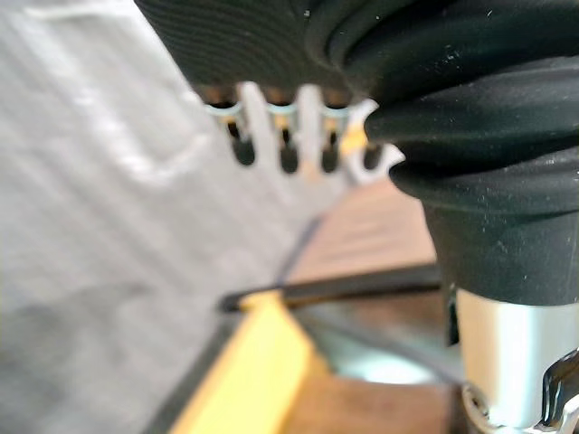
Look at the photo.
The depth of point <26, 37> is 48.3 centimeters.
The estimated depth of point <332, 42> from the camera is 8.2 centimeters.
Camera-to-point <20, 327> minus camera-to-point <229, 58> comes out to 28.3 centimeters.
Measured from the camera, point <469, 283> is 11.8 centimeters away.
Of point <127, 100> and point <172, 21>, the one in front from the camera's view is point <172, 21>.
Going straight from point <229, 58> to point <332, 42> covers 4.7 centimeters.
